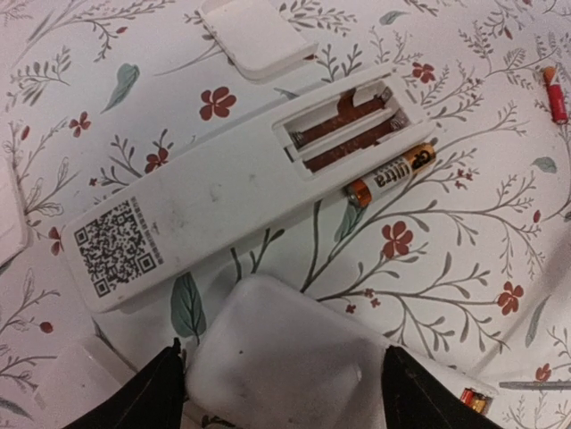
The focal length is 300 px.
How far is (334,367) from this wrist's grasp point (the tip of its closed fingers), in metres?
0.02

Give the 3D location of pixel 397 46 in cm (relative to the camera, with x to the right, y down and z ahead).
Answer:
(6.0, -8.5, 13.6)

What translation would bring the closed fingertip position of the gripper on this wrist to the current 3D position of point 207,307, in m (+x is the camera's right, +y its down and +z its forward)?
(-0.029, -0.014, 0.017)

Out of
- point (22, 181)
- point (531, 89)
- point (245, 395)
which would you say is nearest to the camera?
point (245, 395)

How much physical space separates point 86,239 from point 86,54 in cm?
10.6

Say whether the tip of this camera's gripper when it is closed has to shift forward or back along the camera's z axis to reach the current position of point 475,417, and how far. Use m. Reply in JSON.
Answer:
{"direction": "back", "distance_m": 0.044}

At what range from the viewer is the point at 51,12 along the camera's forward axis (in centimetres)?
13.0

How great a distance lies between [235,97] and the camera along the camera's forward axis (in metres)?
0.12

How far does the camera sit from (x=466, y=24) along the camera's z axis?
144mm

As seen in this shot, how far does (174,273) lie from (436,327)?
0.11 m

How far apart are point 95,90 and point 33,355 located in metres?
0.13

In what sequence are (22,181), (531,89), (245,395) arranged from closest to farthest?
1. (245,395)
2. (22,181)
3. (531,89)

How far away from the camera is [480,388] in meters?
0.10

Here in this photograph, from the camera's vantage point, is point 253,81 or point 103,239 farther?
point 253,81

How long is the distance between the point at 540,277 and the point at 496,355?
0.05m

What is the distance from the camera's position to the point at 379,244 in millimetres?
119

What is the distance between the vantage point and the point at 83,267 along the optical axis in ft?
0.29

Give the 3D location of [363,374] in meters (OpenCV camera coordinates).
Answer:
(0.027, 0.055, 0.089)

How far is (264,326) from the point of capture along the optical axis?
0.09m

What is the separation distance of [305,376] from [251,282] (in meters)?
0.04

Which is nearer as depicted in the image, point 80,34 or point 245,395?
point 245,395

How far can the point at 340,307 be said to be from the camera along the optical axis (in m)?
0.11

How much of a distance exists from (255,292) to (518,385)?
153 mm

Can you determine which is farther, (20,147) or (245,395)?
(20,147)

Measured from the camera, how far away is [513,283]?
12.0 centimetres

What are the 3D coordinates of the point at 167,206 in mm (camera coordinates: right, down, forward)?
(-38, -1, 95)

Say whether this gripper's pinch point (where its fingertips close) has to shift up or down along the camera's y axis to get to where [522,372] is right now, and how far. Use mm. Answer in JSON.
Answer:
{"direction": "down", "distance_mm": 35}
